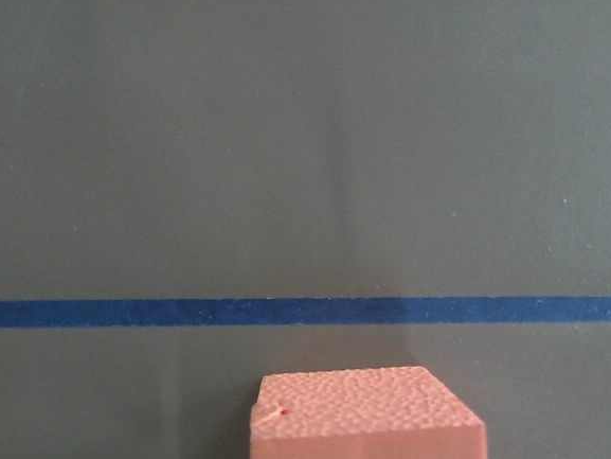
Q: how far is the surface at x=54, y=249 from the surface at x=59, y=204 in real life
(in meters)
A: Roughly 0.017 m
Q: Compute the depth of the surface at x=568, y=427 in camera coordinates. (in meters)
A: Roughly 0.180 m
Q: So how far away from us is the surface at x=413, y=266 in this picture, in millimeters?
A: Roughly 182 mm
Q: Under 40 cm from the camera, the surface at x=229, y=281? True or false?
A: True
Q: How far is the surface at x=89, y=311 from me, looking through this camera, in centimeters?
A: Roughly 18.0 cm
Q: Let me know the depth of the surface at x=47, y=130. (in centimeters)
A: Roughly 18.3 cm
